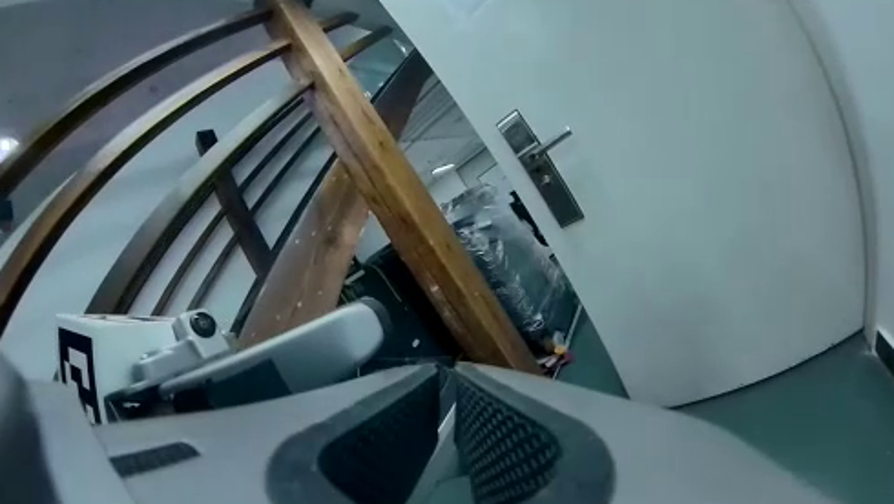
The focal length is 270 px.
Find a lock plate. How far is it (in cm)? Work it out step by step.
Position in the image: (537, 170)
Edges: (507, 115), (575, 221)
Apparent span = sqrt((575 - 507)^2 + (221 - 115)^2) = 126 px
Physical span: about 34.3 cm
Distance from the camera = focal length * physical span / apparent span = 270 * 34.3 / 126 = 73.5 cm
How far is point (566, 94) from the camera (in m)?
0.612
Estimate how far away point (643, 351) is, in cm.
73.4
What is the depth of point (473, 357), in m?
0.990
